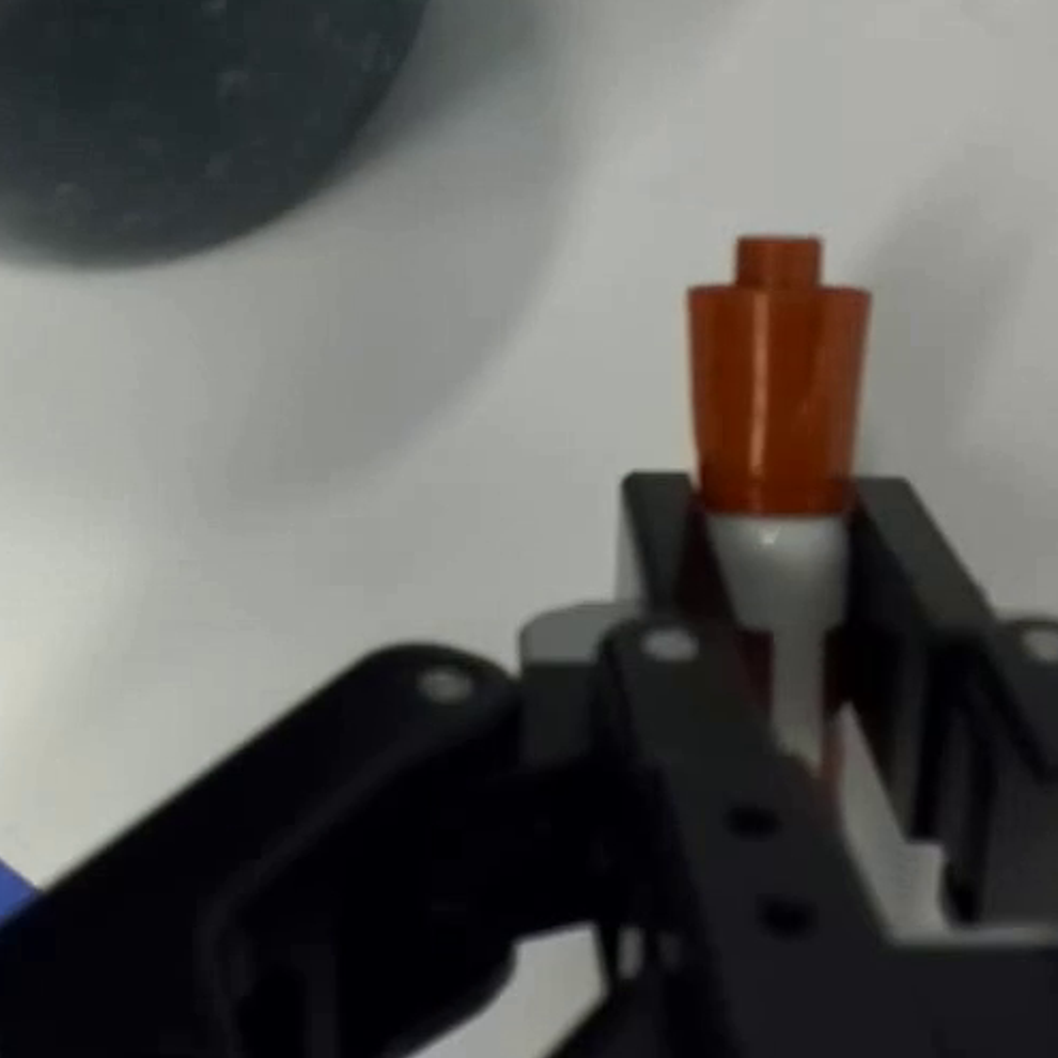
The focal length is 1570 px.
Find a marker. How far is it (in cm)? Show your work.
Position in the image: (774, 319)
Opposite edges: (704, 505), (851, 505)
Apparent size = 851 − 704 = 147 px
Actual size ≈ 1.5 cm
Distance = focal length × actual size ÷ apparent size = 1570 × 1.5 ÷ 147 = 16.0 cm
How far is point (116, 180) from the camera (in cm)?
16.7
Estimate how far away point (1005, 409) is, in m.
0.199
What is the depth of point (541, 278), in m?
0.204
